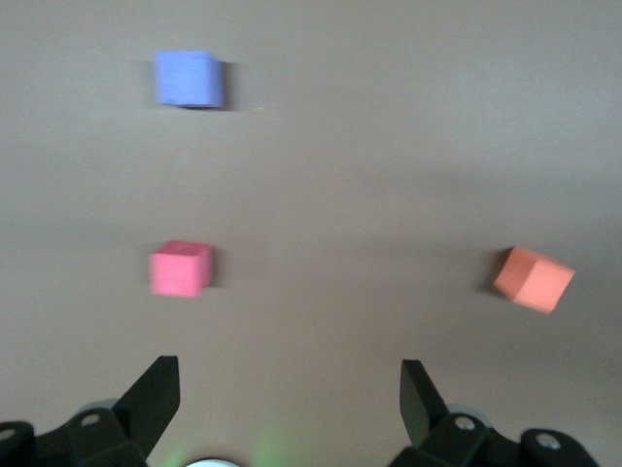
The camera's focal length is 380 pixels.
Query: Estimate the purple-blue cube located at x=189, y=75's real width, not how big it looks in the image.
A) 8.1 cm
B) 4.2 cm
Result: A
Query: Can the hand, opened 4.2 cm, get around the pinkish-red cube located at x=180, y=263?
A) No
B) Yes
Result: A
Query: Give me the range from the camera to the pinkish-red cube located at x=180, y=263.
A) 50.2 cm
B) 25.7 cm
C) 98.1 cm
D) 191.7 cm
Result: A
Query: what's the real distance the pinkish-red cube located at x=180, y=263 to the orange block located at x=532, y=279
A) 47.1 cm
B) 83.7 cm
C) 26.5 cm
Result: A
